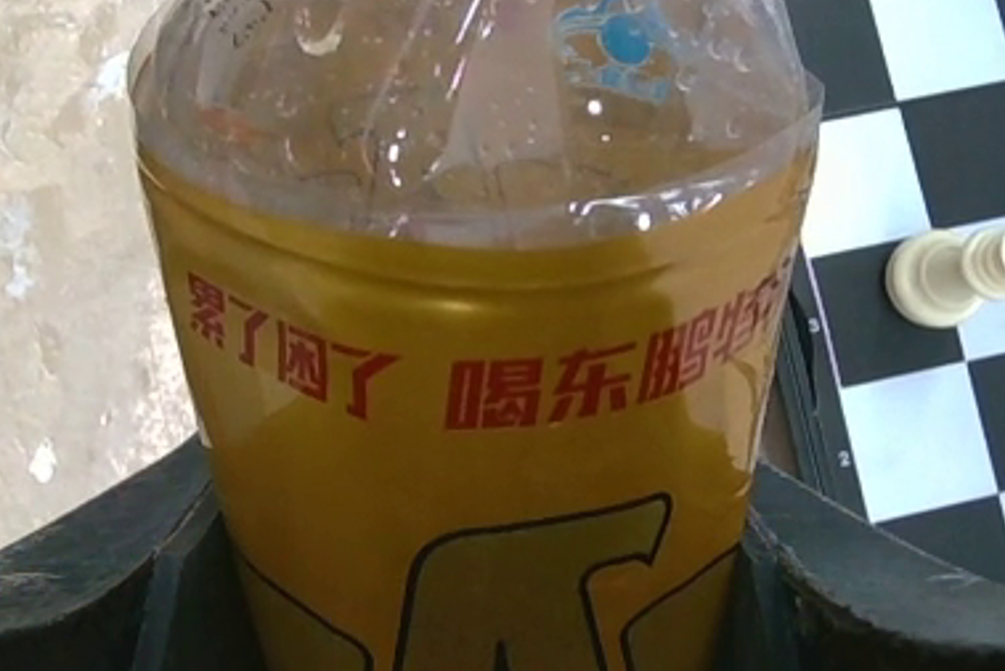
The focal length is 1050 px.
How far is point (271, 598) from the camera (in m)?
0.086
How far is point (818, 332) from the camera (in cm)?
27.5
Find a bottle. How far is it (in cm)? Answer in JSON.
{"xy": [478, 99], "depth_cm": 6.8}
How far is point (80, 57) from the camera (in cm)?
29.4
